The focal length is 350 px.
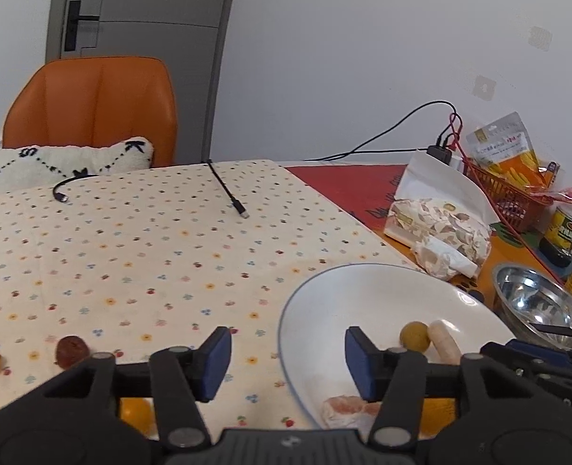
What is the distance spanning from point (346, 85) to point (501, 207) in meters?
0.65

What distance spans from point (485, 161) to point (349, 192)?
14.47 inches

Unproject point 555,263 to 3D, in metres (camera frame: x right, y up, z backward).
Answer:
(0.493, -0.049, -0.502)

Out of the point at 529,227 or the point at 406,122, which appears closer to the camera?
the point at 529,227

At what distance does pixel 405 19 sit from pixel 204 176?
29.87 inches

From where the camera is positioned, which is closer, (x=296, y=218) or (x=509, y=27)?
(x=296, y=218)

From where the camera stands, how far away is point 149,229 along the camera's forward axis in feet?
1.19

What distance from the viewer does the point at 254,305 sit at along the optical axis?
28.8 cm

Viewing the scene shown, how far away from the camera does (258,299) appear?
11.65 inches

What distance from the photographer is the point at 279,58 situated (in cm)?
128.5

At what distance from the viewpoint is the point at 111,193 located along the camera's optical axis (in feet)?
1.38

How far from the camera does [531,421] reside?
2.04 inches

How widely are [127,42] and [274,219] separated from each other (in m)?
1.42

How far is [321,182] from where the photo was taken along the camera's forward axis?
58.3 cm

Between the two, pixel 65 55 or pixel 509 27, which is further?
pixel 65 55

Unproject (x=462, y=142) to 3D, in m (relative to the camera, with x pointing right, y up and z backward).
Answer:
(0.431, 0.225, -0.767)

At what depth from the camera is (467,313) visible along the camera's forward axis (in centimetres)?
27.7
